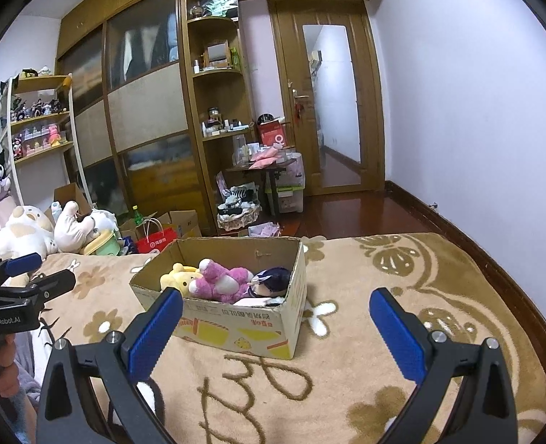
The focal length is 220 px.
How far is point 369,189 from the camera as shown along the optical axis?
2065mm

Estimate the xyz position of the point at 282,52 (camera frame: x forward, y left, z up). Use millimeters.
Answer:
(1530, -77, 1477)

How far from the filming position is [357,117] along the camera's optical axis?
5.917ft

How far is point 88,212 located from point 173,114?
0.827 metres

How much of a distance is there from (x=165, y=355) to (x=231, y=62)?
5.447 ft

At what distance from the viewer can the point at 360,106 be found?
1725 millimetres

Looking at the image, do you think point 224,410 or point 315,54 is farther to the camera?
point 315,54

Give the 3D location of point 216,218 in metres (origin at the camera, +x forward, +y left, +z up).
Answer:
(1.515, 0.392, 0.028)

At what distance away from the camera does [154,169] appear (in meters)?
1.475

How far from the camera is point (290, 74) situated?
162.6 centimetres

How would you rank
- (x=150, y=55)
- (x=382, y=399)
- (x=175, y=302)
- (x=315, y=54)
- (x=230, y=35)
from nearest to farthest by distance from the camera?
1. (x=175, y=302)
2. (x=382, y=399)
3. (x=150, y=55)
4. (x=230, y=35)
5. (x=315, y=54)

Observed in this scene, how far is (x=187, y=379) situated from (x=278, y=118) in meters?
1.862

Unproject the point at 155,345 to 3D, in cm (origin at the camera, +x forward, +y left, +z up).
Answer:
(7.1, 4.8, -5.0)

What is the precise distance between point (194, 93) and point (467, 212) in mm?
1819

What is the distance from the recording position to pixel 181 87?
1150 millimetres

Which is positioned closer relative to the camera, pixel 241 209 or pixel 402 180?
pixel 241 209

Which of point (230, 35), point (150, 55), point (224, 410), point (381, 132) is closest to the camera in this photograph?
point (224, 410)

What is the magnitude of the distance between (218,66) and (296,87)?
0.780 m

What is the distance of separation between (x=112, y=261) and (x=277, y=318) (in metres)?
0.642

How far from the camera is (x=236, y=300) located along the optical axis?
35.2 cm

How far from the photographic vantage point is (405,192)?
169.8 centimetres

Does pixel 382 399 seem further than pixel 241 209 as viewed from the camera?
No

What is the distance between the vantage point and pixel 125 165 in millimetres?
1433
